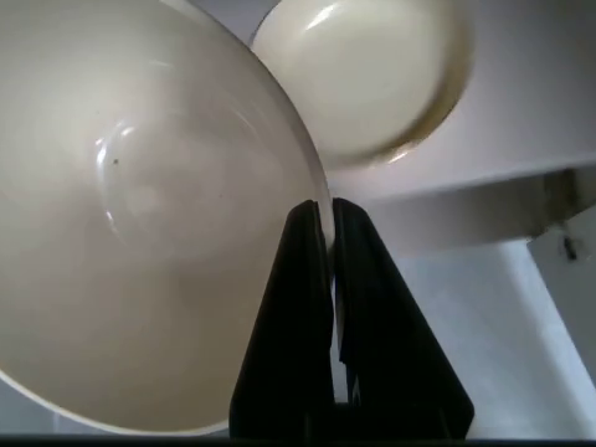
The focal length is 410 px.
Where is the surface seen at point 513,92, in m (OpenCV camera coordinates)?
(0.133, -0.081, 0.251)

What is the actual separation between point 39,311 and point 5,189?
0.155 ft

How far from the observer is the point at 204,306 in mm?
169

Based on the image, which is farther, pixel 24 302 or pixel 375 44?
pixel 375 44

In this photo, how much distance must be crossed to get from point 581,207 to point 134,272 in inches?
14.55

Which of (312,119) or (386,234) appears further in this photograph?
(386,234)

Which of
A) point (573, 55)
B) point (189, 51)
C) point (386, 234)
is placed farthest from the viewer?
point (386, 234)

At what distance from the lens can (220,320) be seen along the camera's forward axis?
163 mm

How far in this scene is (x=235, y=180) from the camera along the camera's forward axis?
0.165 metres

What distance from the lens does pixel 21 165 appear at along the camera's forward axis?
0.154 meters

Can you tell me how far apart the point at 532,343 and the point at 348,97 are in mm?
481

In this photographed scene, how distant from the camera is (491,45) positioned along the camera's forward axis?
0.858ft

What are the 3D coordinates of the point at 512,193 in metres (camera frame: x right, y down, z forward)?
(0.259, -0.037, 0.495)

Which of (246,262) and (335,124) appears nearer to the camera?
(246,262)

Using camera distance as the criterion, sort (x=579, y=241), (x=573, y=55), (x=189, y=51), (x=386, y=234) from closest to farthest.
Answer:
(x=189, y=51), (x=573, y=55), (x=579, y=241), (x=386, y=234)

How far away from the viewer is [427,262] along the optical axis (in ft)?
2.064

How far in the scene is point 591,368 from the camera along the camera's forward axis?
17.37 inches

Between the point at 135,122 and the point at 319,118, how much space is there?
0.144 metres

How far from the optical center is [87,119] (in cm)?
16.1

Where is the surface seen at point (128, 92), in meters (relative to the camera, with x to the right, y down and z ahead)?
(-0.065, -0.051, 0.157)

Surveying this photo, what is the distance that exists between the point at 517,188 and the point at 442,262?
17.0 cm

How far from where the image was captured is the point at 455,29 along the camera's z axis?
0.269 metres
